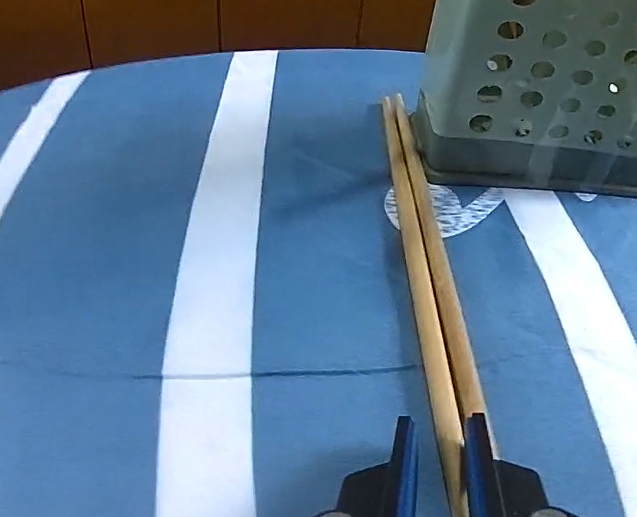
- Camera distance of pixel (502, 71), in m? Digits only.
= 0.163
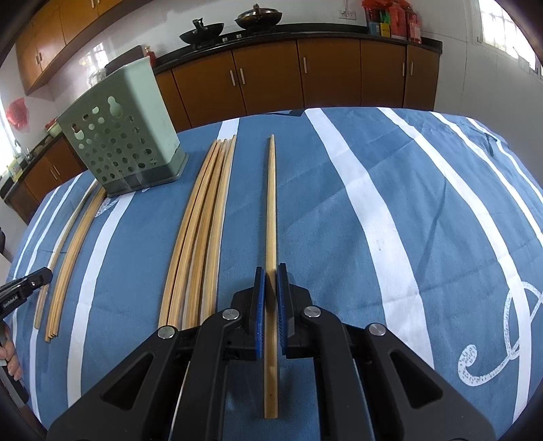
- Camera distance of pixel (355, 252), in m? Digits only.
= 0.128
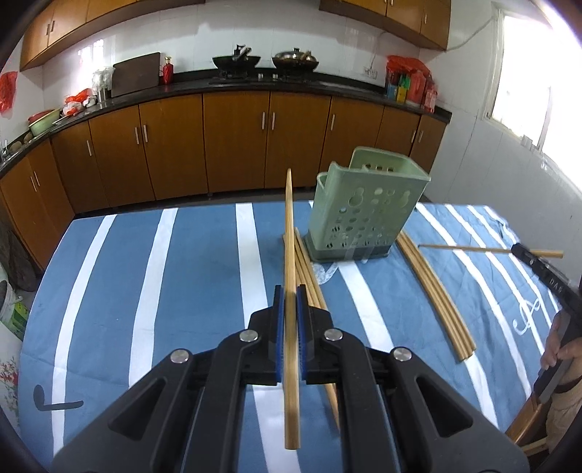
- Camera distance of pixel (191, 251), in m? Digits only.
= 0.283
